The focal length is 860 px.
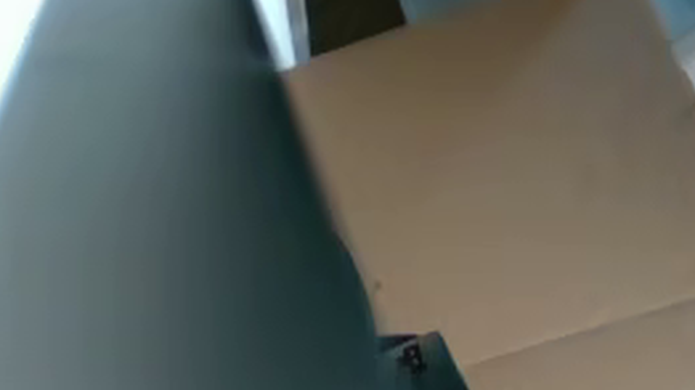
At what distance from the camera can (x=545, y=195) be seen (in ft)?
3.595

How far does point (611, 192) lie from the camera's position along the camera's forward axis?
3.597 feet

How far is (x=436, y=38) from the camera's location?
1125 millimetres

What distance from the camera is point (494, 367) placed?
42.35 inches

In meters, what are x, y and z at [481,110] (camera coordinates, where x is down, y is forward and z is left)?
(-0.105, 1.109, -0.156)

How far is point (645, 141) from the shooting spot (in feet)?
3.616

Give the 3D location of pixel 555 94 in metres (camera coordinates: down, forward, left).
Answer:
(-0.123, 1.111, -0.242)

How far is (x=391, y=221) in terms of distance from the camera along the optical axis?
1.094 meters

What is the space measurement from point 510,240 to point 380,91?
0.239 m

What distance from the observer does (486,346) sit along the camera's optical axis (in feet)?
3.535

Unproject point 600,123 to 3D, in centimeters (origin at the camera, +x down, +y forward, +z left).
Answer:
(-8.6, 110.6, -29.2)

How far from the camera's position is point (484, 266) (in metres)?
1.087

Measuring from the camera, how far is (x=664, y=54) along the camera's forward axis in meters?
1.114
